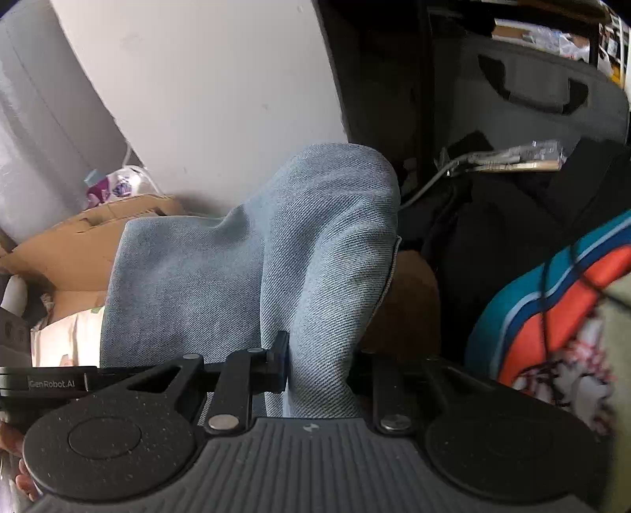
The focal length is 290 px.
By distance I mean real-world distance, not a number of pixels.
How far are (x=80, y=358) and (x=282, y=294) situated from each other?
1.931 feet

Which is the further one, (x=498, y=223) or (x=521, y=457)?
(x=498, y=223)

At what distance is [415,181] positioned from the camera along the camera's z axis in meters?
0.493

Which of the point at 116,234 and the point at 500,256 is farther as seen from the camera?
the point at 116,234

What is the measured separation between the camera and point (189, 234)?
0.181 m

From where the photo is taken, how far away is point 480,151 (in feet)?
1.228

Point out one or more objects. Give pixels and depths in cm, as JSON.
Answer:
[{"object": "dark bag", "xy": [493, 236], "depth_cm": 26.1}]

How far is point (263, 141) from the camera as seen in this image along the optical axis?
0.268 meters

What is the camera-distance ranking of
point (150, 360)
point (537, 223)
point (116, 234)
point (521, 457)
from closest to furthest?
point (521, 457) → point (150, 360) → point (537, 223) → point (116, 234)

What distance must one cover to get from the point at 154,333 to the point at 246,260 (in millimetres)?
75

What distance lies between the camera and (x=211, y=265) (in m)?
0.172

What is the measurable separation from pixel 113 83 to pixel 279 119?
177 mm

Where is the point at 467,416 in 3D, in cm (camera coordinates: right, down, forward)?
(3.6, 3.4, 5.5)

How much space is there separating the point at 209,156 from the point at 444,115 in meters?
0.346

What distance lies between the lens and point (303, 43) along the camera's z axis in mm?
186

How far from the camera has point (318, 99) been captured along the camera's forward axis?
0.752 feet

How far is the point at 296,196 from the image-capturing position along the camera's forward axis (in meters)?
0.139

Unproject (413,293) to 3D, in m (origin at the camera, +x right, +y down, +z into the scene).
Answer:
(0.091, 0.024, 0.256)
